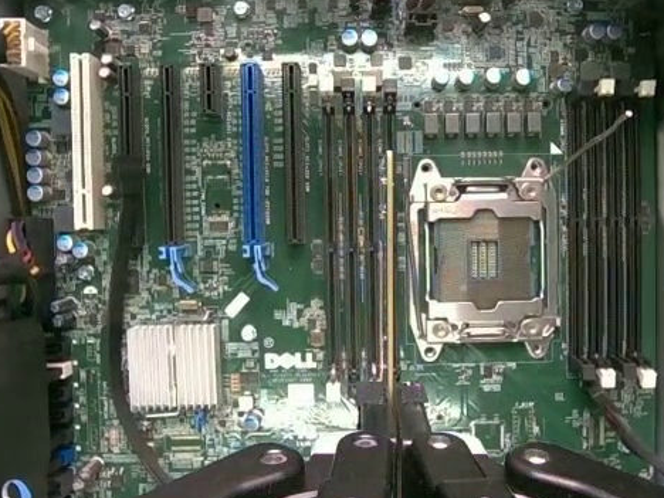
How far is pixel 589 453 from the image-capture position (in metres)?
0.287

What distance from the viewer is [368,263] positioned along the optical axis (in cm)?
28.4

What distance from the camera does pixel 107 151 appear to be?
0.289m

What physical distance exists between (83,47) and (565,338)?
0.289 m

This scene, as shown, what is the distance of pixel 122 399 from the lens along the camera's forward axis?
0.295m

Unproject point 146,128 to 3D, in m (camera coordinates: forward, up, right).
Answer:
(0.288, 0.062, -0.094)

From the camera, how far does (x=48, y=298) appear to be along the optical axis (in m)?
0.287

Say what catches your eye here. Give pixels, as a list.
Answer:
- ram [389, 294]

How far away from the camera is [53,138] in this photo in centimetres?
28.9

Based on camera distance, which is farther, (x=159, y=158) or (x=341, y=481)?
(x=159, y=158)

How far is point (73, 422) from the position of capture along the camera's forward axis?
0.298 meters

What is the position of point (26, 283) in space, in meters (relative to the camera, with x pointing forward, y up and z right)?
(0.248, -0.014, -0.132)

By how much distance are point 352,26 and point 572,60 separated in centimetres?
11.4

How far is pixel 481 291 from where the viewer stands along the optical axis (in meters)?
0.282

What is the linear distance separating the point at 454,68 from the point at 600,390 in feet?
0.573

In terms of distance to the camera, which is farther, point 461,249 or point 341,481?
point 461,249

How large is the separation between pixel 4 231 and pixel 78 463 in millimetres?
124

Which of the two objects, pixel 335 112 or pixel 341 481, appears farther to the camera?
pixel 335 112
